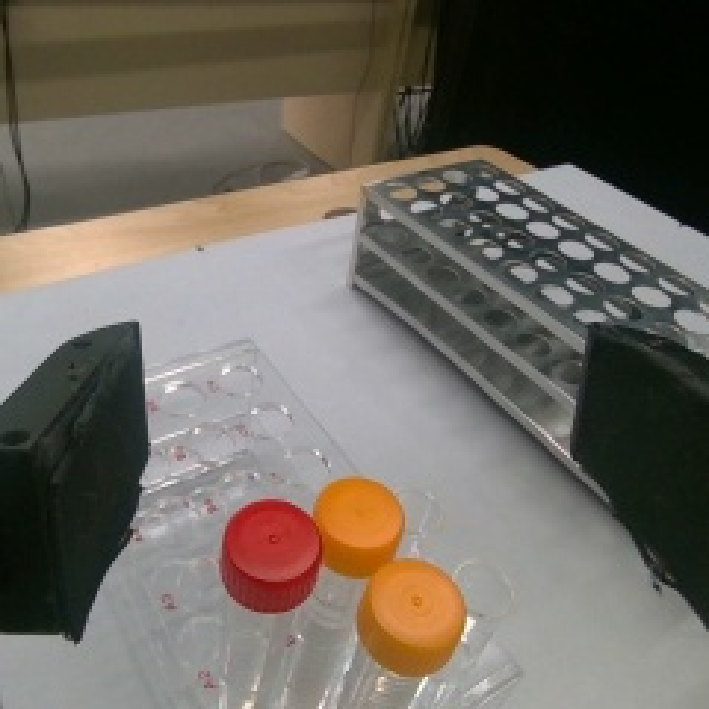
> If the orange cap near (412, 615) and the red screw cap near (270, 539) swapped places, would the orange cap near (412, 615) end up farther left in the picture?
yes
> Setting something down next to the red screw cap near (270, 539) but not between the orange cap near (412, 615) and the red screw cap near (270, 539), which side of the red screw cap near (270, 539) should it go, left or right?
left
